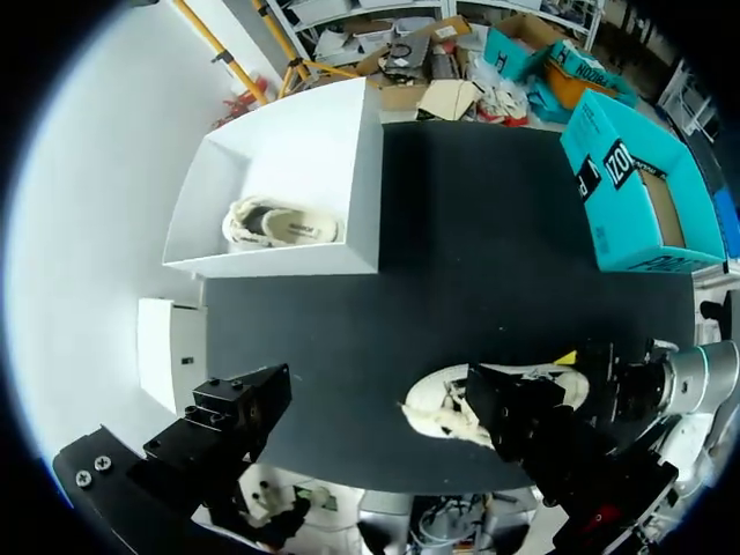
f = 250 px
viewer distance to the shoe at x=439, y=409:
10.2 inches.
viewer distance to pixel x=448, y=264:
13.7 inches.
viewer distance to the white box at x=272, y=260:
11.7 inches.
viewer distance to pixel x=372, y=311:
14.2 inches.
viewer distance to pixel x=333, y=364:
14.2 inches.
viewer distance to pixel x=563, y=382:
9.3 inches.
